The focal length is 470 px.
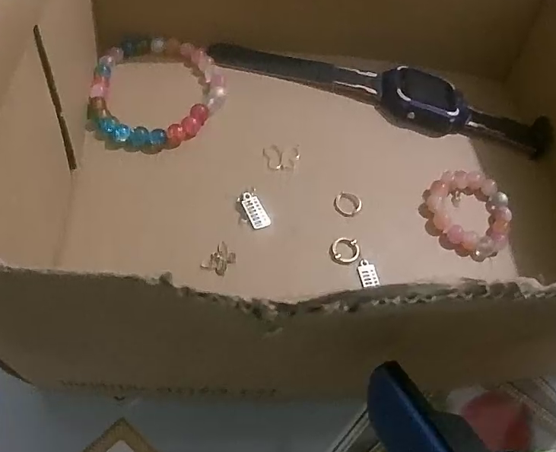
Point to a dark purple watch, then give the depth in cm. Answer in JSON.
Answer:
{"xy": [420, 94], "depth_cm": 26.6}

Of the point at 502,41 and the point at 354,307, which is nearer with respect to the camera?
the point at 354,307

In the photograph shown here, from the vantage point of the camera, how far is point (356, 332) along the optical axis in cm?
9.8

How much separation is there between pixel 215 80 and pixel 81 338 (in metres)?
0.19

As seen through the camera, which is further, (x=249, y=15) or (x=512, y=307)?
(x=249, y=15)

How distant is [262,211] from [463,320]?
0.440 ft

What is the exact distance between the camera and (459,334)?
107 millimetres

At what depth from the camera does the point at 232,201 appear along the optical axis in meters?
0.22

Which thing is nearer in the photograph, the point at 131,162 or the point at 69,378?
the point at 69,378

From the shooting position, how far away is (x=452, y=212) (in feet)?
0.79

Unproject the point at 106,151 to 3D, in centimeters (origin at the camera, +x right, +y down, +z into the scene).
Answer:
(-8.6, -3.9, 22.4)

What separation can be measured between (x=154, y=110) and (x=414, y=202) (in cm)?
14.7

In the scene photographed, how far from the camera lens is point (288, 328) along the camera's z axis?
3.61 inches

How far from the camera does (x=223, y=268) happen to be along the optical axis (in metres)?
0.20

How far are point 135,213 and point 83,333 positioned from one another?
119mm

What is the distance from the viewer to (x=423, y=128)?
0.887 feet

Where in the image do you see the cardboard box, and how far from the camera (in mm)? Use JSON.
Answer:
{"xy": [332, 344], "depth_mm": 105}

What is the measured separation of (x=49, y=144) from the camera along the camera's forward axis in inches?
6.89

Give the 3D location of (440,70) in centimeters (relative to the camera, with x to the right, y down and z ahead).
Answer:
(12.0, -10.9, 30.9)

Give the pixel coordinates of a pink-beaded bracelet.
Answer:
(467,212)
